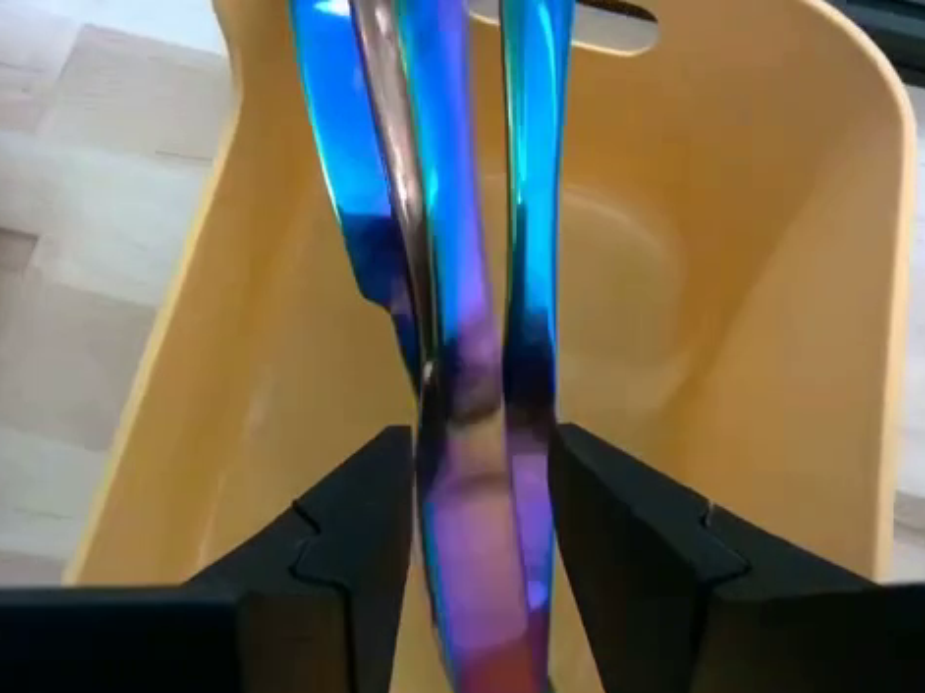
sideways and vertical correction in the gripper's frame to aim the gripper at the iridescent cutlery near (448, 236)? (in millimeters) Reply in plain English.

Move 9 millimetres to the left and 37 millimetres up.

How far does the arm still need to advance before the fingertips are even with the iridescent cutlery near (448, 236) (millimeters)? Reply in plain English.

5 millimetres more.

